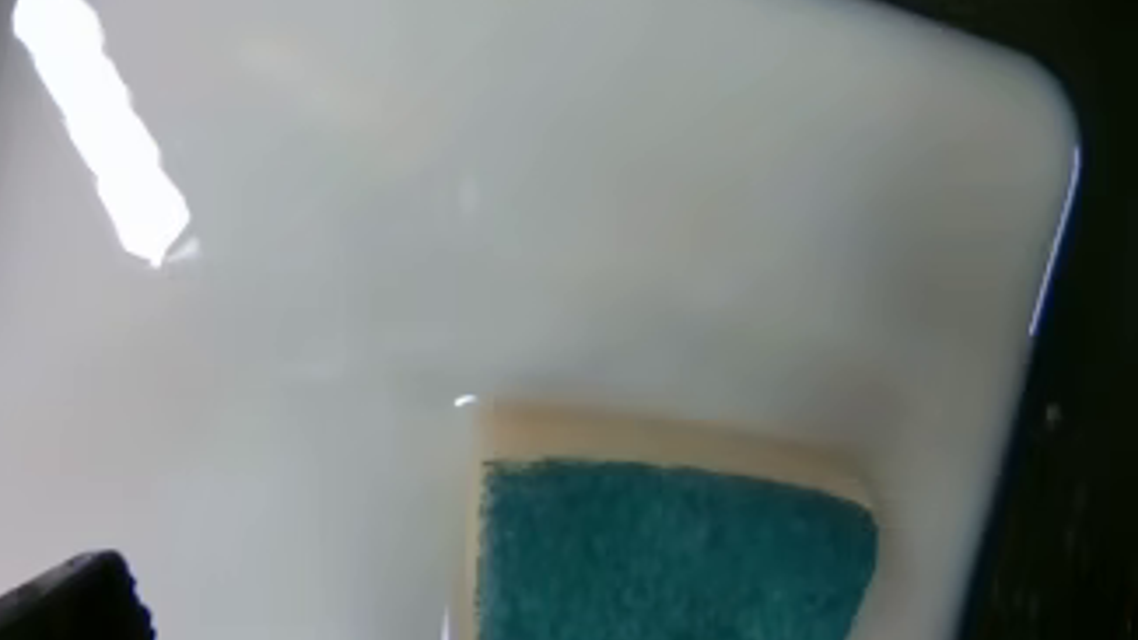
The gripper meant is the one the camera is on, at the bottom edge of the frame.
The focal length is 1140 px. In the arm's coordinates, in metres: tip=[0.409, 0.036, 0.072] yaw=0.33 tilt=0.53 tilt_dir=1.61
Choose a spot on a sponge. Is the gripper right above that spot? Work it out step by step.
Sponge: pixel (674, 536)
Going straight down, the gripper lands at: (647, 495)
Gap right in the image ≈ 0.004 m
Gap up in the image ≈ -0.004 m
Image right, in the arm's axes = (cos(yaw), sin(yaw)) = (cos(0.33), sin(0.33)) = (0.946, 0.324)
Image up, in the arm's axes = (-sin(yaw), cos(yaw)) = (-0.324, 0.946)
Move = gap right × image right + gap up × image up = 0.004 × (0.946, 0.324) + (-0.004) × (-0.324, 0.946) = (0.005, -0.002) m
Target = tip + move = (0.409, 0.036) + (0.005, -0.002) = (0.414, 0.034) m
Distance to move = √(0.005² + (-0.002)²) = 0.005 m
Lined up (within 0.02 m)? 0.005 < 0.02, so yes
